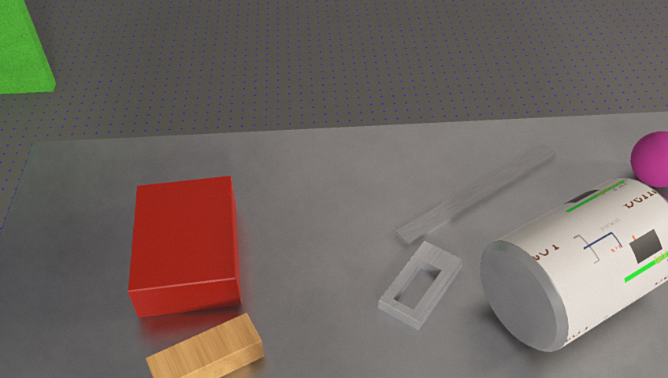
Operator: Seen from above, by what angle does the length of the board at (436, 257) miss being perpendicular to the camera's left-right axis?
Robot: 35°
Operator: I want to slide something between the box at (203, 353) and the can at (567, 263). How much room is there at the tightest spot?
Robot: 146 millimeters
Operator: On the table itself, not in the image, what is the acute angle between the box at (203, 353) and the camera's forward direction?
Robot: 62°
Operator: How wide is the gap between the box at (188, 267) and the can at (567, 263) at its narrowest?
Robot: 157 millimeters
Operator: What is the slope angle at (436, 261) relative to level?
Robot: 0°
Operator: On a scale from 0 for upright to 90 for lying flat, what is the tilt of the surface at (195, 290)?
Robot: 0°
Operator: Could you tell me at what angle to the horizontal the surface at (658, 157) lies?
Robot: 50°
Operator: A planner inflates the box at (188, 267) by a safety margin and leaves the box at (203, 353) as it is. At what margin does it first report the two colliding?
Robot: 19 millimeters
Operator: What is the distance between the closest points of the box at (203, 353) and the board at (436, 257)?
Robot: 82 millimeters
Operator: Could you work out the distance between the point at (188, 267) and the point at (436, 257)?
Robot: 169 millimeters
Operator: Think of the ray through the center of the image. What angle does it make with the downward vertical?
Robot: 44°
